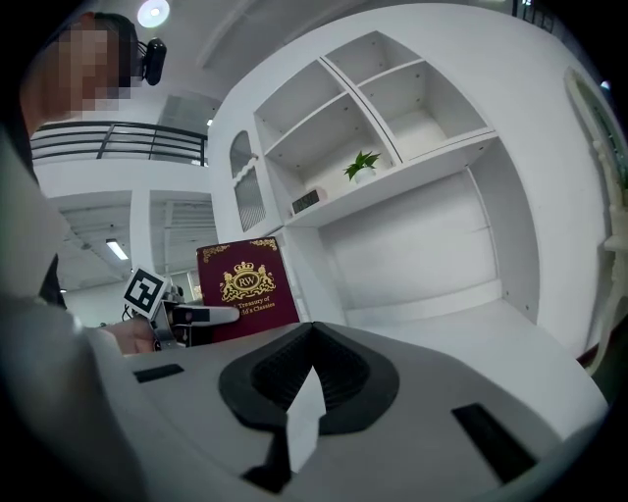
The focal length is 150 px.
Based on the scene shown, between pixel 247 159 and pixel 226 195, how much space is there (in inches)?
40.21

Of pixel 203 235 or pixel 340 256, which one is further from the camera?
pixel 203 235

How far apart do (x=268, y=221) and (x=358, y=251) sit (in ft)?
1.309

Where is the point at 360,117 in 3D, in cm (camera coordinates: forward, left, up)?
(44.0, -17.7, 50.3)

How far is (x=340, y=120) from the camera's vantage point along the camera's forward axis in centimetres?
44.6

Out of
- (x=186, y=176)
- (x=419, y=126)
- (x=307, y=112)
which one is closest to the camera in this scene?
(x=419, y=126)

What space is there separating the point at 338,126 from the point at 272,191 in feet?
1.196

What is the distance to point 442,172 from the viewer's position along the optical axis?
356 mm

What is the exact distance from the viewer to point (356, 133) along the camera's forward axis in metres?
0.536

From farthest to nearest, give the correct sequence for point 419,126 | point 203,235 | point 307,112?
point 203,235
point 307,112
point 419,126

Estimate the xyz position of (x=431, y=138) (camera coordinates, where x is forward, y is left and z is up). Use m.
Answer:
(0.408, -0.458, 0.433)

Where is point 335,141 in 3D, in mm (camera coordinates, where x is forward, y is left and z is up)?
(564, -92, 472)

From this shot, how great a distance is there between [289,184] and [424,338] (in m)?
0.819

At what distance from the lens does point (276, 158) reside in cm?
56.7

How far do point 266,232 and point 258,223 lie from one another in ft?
0.200

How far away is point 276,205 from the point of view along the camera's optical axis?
19.90 inches

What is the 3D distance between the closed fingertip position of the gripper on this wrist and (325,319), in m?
0.498

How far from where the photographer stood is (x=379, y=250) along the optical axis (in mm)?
592

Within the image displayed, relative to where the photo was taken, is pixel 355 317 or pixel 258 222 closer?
pixel 258 222

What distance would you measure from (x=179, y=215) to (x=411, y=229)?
10.394ft

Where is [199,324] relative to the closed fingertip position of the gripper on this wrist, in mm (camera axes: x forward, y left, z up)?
(70, 165, -60)

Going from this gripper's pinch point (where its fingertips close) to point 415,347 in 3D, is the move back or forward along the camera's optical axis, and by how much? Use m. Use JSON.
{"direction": "back", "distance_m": 0.046}

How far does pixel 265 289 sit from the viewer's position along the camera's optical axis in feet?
0.846

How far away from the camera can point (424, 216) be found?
0.484m

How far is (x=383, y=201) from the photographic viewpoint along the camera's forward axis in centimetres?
56.2

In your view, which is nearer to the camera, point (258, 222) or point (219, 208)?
point (258, 222)

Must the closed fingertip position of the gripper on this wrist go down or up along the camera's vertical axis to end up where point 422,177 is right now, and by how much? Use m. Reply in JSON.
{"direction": "up", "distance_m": 0.277}
